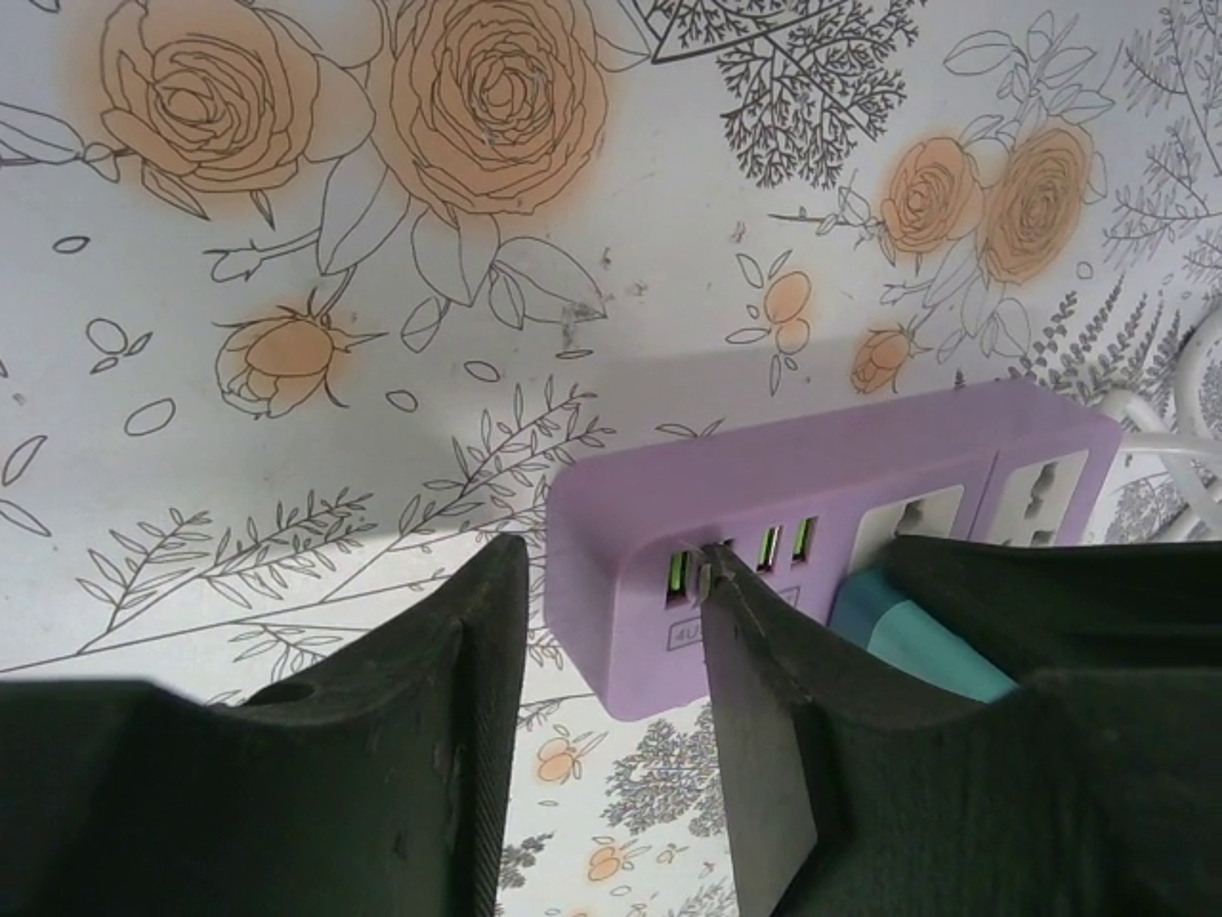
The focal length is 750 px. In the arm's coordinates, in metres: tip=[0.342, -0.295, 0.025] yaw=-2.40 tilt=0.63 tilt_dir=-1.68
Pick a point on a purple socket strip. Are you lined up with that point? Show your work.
Purple socket strip: at (999, 463)
Going straight down, the gripper lands at: (609, 554)
Error right in the image ≈ 0.102 m
Error up in the image ≈ 0.000 m
Image right, in the arm's axes = (cos(yaw), sin(yaw)) = (cos(-2.40), sin(-2.40)) = (-0.737, -0.675)
Image up, in the arm's axes = (-sin(yaw), cos(yaw)) = (0.675, -0.737)
Move = error right × image right + error up × image up = 0.102 × (-0.737, -0.675) + 0.000 × (0.675, -0.737) = (-0.075, -0.069) m
New position = tip + move = (0.342, -0.295) + (-0.075, -0.069) = (0.267, -0.364) m
Length of the move = √((-0.075)² + (-0.069)²) = 0.102 m
Lined up (within 0.02 m)? 0.102 ≥ 0.02, so no
